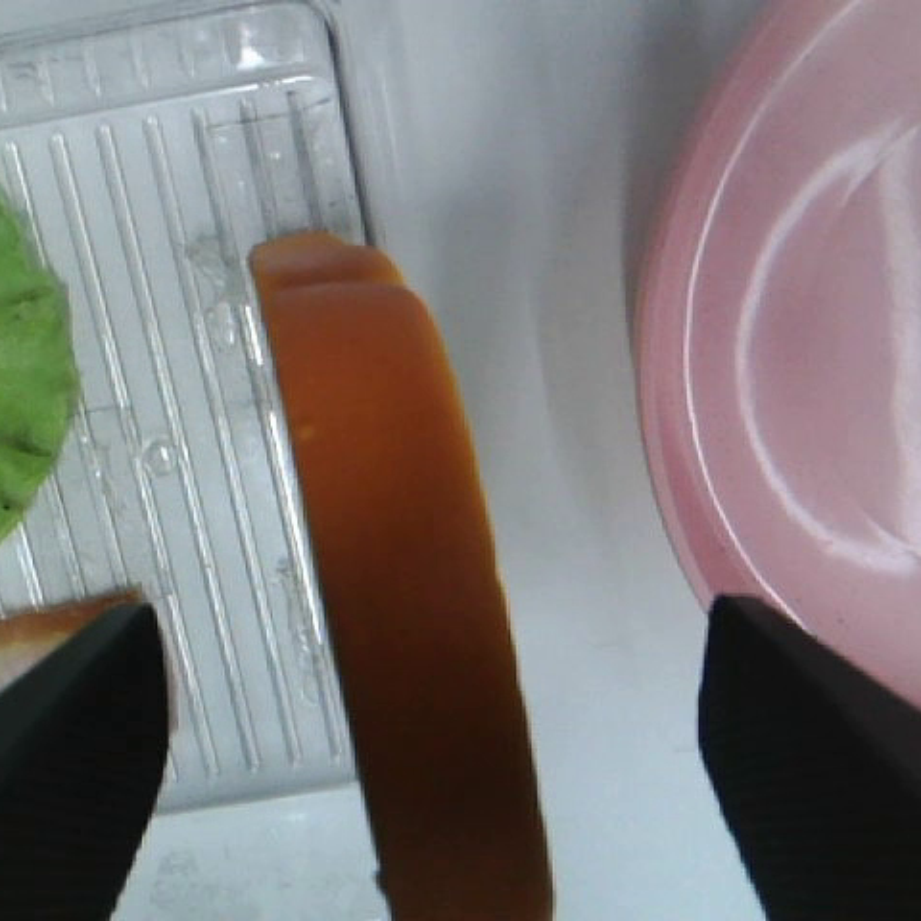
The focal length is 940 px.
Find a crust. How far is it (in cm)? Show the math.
Pixel: (417, 634)
Endpoints: (323, 598), (496, 562)
Span in pixels = √((496 − 323)² + (598 − 562)²) = 177 px
True span ≈ 1.8 cm
Distance = focal length × true span ÷ span in pixels = 940 × 1.8 ÷ 177 = 9.6 cm
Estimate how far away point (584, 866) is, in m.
0.251
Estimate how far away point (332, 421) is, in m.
0.095
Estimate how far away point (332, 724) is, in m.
0.244
